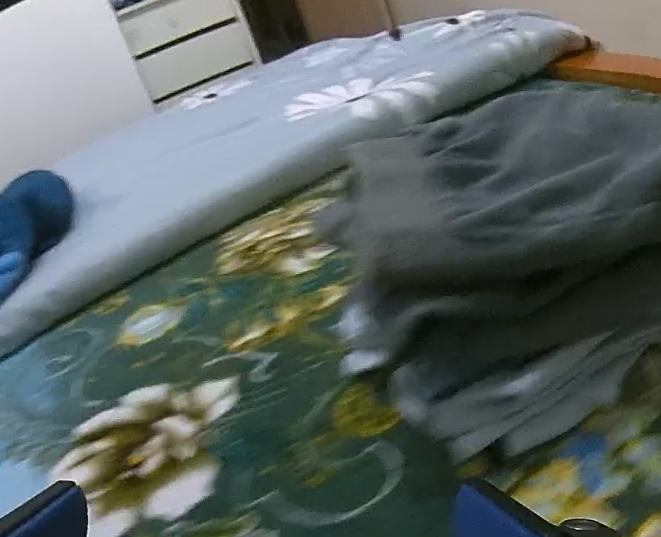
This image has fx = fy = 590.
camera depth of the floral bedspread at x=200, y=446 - 0.37 m
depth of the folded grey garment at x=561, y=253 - 0.27 m
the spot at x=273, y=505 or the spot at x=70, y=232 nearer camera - The spot at x=273, y=505
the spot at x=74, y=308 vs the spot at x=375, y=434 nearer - The spot at x=375, y=434
